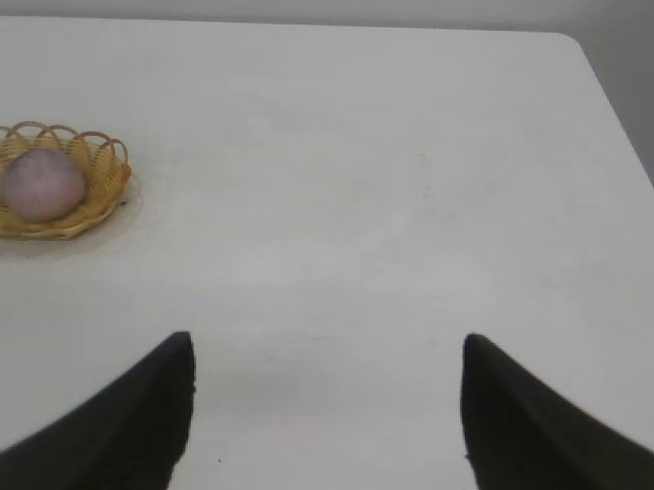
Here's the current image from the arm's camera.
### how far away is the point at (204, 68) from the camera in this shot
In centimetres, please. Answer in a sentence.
The depth of the point at (204, 68) is 58.8 centimetres.

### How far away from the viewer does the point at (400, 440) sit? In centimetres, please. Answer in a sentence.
The point at (400, 440) appears at a camera distance of 32.7 centimetres.

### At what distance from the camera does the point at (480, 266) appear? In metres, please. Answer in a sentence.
The z-distance from the camera to the point at (480, 266) is 0.417 metres.

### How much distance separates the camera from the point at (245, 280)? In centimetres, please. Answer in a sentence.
Measured from the camera, the point at (245, 280) is 40.2 centimetres away.

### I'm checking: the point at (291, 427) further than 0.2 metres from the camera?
Yep

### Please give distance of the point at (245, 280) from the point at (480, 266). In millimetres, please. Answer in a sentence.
A string stretched from the point at (245, 280) to the point at (480, 266) would measure 185 millimetres.

